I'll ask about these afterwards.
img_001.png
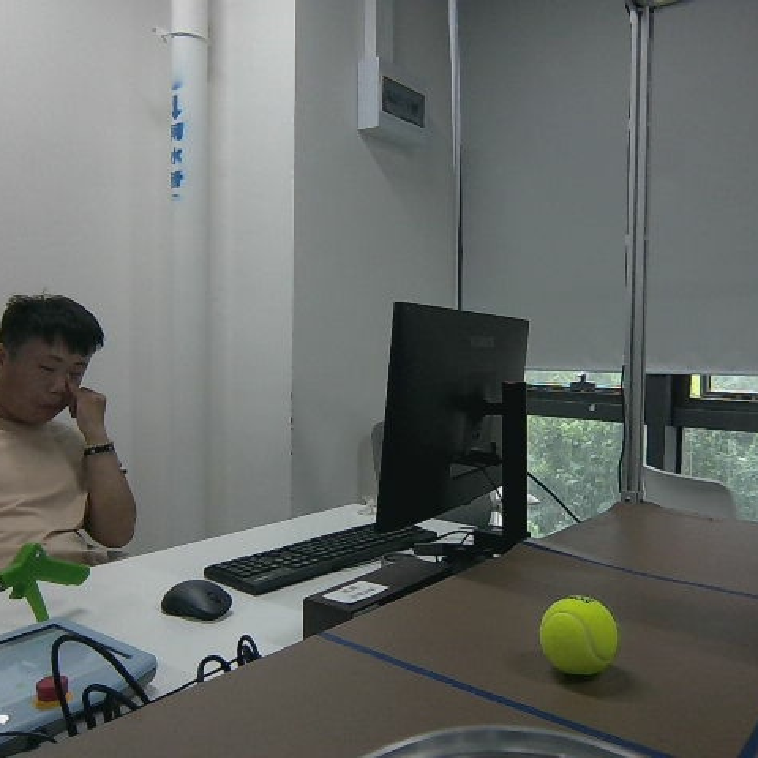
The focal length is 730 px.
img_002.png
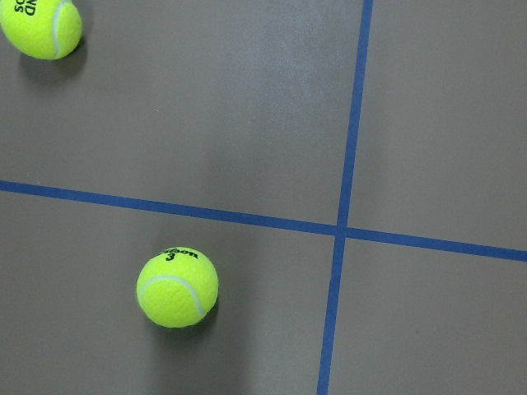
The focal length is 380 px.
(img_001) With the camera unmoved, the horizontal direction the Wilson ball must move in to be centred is left.
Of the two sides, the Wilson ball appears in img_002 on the left.
